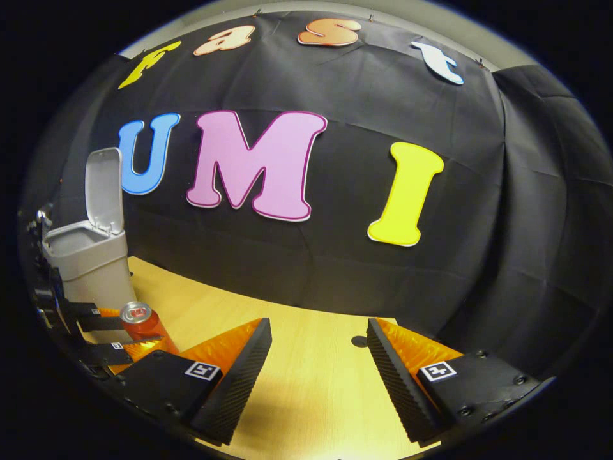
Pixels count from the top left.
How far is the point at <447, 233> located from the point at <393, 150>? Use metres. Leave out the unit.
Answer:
0.31
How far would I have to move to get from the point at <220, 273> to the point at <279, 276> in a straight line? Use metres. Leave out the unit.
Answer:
0.20
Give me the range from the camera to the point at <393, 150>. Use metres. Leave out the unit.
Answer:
0.44
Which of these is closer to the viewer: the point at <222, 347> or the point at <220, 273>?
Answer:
point at <222, 347>
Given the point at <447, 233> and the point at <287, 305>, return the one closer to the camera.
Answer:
point at <447, 233>
